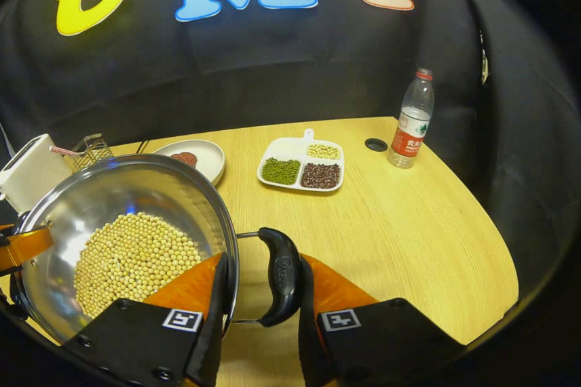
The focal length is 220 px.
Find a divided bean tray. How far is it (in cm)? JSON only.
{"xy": [303, 163], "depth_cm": 41.7}
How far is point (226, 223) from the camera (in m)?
0.144
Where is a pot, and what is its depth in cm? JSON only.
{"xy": [123, 193], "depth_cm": 22.6}
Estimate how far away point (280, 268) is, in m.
0.110
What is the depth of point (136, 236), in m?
0.201
